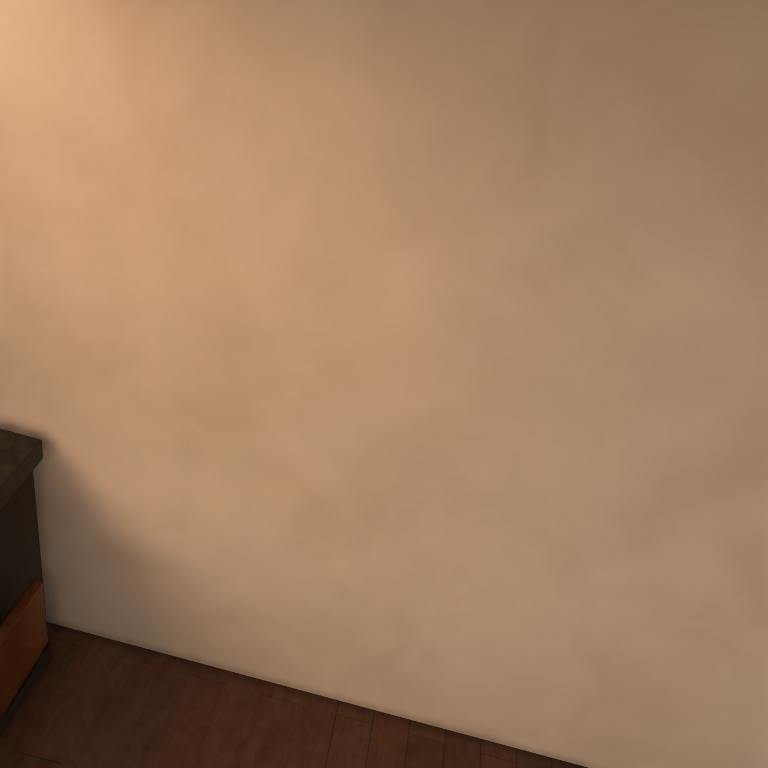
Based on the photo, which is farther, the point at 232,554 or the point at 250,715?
the point at 250,715

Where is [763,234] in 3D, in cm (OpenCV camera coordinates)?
(72.7, -28.6, 133.4)

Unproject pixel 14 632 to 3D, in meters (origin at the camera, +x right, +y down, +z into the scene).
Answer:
(-1.076, 0.723, 2.028)

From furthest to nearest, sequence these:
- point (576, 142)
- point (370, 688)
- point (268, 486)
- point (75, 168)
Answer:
point (370, 688), point (268, 486), point (75, 168), point (576, 142)

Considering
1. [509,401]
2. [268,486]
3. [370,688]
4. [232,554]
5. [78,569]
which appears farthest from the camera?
[370,688]

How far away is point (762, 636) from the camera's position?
1962 mm

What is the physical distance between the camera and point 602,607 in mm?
1988

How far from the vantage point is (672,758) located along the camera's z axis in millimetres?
2362

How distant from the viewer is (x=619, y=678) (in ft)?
7.08

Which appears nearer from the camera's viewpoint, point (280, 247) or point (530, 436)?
point (280, 247)

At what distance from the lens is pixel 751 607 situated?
1.90 meters

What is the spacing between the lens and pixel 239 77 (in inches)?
51.51

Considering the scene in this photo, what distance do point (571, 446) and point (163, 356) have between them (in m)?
1.02

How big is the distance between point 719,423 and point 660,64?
0.80m

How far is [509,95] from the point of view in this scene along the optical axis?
4.131ft

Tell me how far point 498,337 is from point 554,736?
1595 millimetres

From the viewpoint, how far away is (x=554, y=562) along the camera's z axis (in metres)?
1.91

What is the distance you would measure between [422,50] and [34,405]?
1.34 metres

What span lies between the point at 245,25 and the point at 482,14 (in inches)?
16.66

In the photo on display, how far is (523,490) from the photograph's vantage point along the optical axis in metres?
1.78

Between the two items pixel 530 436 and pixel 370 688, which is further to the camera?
pixel 370 688

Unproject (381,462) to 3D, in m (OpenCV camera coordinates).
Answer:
(-0.006, 0.203, 1.798)

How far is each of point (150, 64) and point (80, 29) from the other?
13.8 cm
